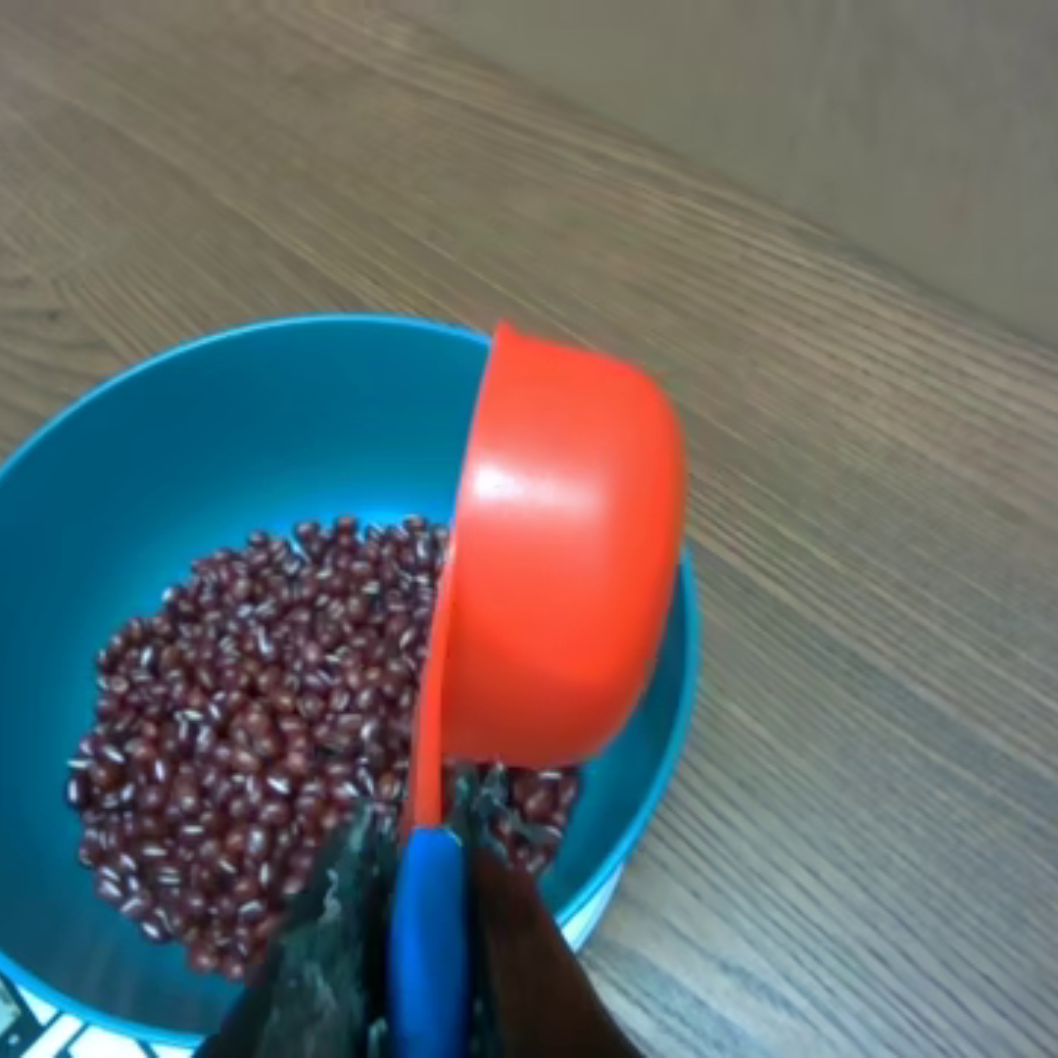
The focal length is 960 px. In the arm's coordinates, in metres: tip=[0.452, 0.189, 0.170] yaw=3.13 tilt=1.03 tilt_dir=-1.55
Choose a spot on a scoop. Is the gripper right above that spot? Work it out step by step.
Scoop: pixel (562, 530)
Spot straight below the gripper: (477, 1054)
Offset right in the picture ≈ 0.014 m
Offset up in the picture ≈ 0.037 m
Picture right, in the arm's axes = (cos(yaw), sin(yaw)) = (cos(3.13), sin(3.13)) = (-1.000, 0.012)
Picture up, in the arm's axes = (-sin(yaw), cos(yaw)) = (-0.012, -1.000)
Move = offset right * picture right + offset up * picture up = 0.014 * (-1.000, 0.012) + 0.037 * (-0.012, -1.000) = (-0.014, -0.037) m
New position = tip + move = (0.452, 0.189) + (-0.014, -0.037) = (0.438, 0.152) m
Distance to move = sqrt((-0.014)^2 + (-0.037)^2) = 0.040 m
Lined up (within 0.02 m)? 0.040 >= 0.02, so no
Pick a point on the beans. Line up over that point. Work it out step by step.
Beans: pixel (251, 733)
Spot straight below the gripper: (477, 1054)
Offset right in the picture ≈ -0.053 m
Offset up in the picture ≈ 0.062 m
Picture right, in the arm's axes = (cos(yaw), sin(yaw)) = (cos(3.13), sin(3.13)) = (-1.000, 0.012)
Picture up, in the arm's axes = (-sin(yaw), cos(yaw)) = (-0.012, -1.000)
Move = offset right * picture right + offset up * picture up = -0.053 * (-1.000, 0.012) + 0.062 * (-0.012, -1.000) = (0.052, -0.063) m
New position = tip + move = (0.452, 0.189) + (0.052, -0.063) = (0.504, 0.126) m
Distance to move = sqrt(0.052^2 + (-0.063)^2) = 0.082 m
Lined up before moving (within 0.02 m)? 0.082 >= 0.02, so no
